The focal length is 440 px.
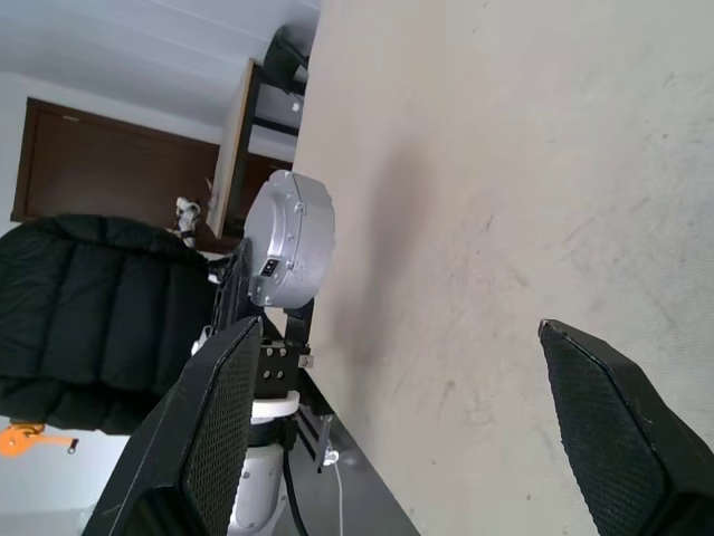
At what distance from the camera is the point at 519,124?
213 mm

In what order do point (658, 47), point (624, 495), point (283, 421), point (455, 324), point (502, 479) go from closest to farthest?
1. point (624, 495)
2. point (658, 47)
3. point (502, 479)
4. point (455, 324)
5. point (283, 421)

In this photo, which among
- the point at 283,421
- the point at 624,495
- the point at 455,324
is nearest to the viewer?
the point at 624,495

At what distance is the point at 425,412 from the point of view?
249 millimetres

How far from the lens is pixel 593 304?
0.543 ft

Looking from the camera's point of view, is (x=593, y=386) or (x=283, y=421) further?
(x=283, y=421)

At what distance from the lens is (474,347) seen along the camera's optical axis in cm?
22.0

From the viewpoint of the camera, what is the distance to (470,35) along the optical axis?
0.853 feet

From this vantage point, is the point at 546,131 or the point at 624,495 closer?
the point at 624,495

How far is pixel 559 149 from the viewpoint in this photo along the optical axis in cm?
18.9

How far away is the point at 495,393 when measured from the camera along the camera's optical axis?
202 mm

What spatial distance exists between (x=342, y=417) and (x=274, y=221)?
18.7 cm

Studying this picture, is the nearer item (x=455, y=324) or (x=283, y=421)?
(x=455, y=324)

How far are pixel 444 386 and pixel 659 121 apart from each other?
0.155m

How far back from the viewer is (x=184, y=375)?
7.7cm

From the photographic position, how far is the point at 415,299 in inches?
10.74

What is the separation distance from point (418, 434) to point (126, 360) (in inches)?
37.27

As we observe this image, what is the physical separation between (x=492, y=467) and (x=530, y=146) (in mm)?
147

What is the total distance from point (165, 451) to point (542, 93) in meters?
0.207

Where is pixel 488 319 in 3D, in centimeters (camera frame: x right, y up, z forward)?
(6.4, -2.5, 21.4)

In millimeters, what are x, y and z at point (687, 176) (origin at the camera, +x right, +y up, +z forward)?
(106, 29, 141)

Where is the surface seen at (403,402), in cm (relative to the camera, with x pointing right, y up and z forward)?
(2.9, -8.3, 27.1)

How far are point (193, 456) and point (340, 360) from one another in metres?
0.310
